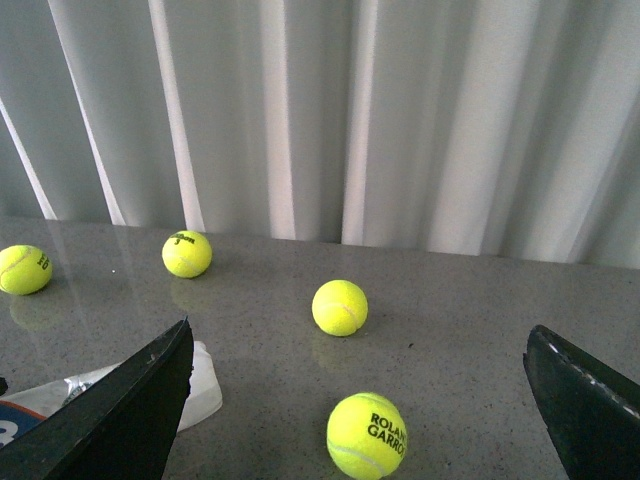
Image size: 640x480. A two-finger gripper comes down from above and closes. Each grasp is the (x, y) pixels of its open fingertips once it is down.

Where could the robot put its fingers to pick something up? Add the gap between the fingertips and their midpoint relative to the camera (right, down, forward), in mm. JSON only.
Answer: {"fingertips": [[159, 251], [214, 260]], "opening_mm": 90, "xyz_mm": [-194, 16, 576]}

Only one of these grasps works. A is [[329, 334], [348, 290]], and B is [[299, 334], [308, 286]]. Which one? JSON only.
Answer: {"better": "A", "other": "misses"}

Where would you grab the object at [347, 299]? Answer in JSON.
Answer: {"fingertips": [[302, 308], [375, 305]]}

